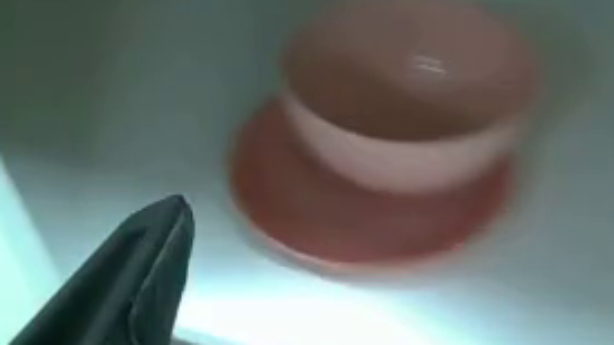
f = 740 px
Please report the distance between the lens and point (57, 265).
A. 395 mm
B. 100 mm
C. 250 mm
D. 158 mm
A

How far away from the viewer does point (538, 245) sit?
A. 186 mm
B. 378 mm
B

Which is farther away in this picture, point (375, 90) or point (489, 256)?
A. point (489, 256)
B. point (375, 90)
B

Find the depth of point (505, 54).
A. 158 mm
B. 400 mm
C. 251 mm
B

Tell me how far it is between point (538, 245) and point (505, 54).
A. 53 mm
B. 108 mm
B

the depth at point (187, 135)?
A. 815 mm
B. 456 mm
B

